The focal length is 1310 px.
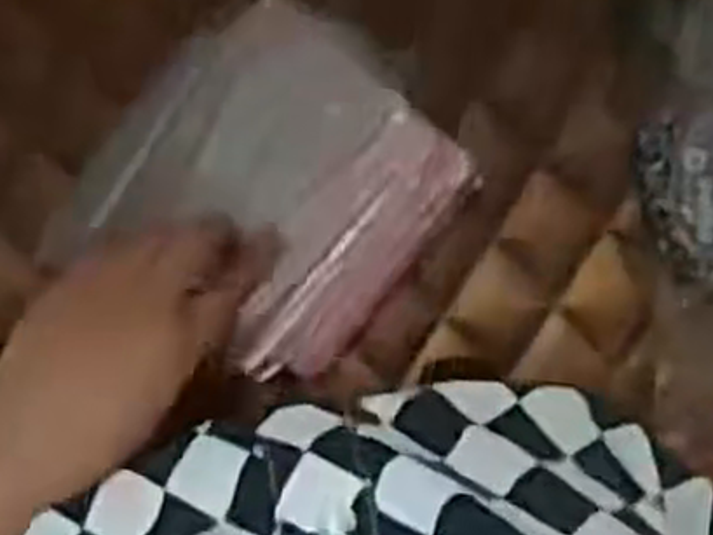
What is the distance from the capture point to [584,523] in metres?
0.395

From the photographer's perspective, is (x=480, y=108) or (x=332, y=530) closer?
(x=332, y=530)

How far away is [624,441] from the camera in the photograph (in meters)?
0.468

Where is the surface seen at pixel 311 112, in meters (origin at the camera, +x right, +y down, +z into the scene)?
(-0.021, -0.071, 0.595)

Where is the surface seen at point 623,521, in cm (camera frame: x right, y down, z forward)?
(8.1, 7.8, 40.5)

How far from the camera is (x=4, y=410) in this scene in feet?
1.659

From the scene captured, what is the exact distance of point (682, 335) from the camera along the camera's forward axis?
60.7cm

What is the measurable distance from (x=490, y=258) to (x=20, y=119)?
0.224 m

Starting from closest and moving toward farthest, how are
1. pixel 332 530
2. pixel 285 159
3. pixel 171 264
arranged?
pixel 332 530
pixel 171 264
pixel 285 159

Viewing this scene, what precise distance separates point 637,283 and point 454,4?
15.1 centimetres

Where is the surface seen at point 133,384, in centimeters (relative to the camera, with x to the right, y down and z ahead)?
(-8.8, 4.6, 51.4)

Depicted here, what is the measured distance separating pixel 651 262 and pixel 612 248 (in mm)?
18

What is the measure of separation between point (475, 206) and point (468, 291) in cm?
4.1

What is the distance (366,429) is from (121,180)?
19.7 cm

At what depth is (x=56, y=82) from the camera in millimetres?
581

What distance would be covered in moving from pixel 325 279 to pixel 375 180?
49 millimetres

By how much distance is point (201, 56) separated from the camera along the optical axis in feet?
1.880

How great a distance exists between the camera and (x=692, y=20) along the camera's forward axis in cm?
57.4

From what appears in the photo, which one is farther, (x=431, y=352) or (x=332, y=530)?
(x=431, y=352)

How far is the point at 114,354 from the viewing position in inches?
20.42

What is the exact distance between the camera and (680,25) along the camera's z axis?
577 mm

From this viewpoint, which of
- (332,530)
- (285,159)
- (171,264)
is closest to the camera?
(332,530)

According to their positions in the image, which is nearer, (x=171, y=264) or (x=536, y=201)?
(x=171, y=264)
